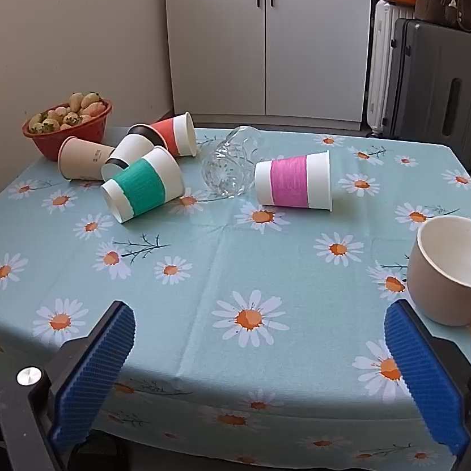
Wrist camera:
<question>Planning a pinch grasp on the green-banded paper cup @ (x=152, y=181): how wide is it (cm)?</question>
<answer>6.2 centimeters</answer>
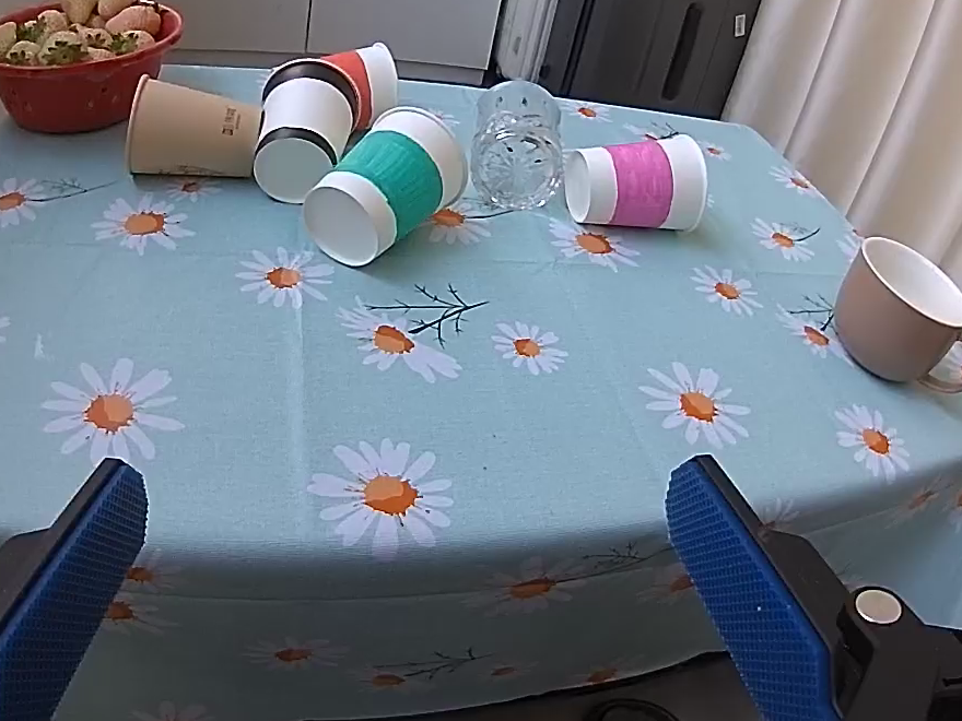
<question>Planning a pinch grasp on the tan paper cup @ (x=179, y=129): how wide is it (cm)?</question>
<answer>5.8 centimeters</answer>
